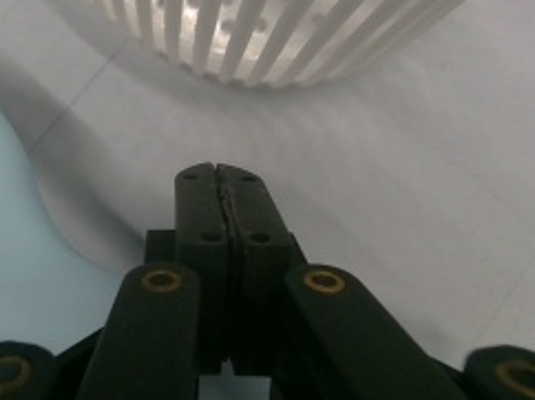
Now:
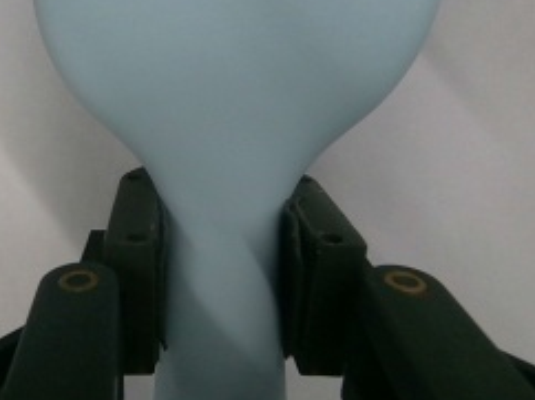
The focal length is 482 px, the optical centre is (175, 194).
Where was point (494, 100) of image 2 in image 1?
hidden
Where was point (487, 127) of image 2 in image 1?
hidden
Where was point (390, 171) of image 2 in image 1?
hidden
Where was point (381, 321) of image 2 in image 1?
on the gripper
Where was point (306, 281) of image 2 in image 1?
on the gripper
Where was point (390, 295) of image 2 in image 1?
on the gripper
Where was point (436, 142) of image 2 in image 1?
hidden
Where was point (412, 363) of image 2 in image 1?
on the gripper
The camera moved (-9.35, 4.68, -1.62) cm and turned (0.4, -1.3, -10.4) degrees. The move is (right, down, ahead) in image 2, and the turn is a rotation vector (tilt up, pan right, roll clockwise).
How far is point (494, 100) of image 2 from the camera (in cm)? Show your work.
Match in image 1: hidden, so can't triangulate
Depth ≈ 13.9 cm
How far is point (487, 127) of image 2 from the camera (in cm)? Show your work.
Match in image 1: hidden, so can't triangulate
Depth ≈ 13.7 cm
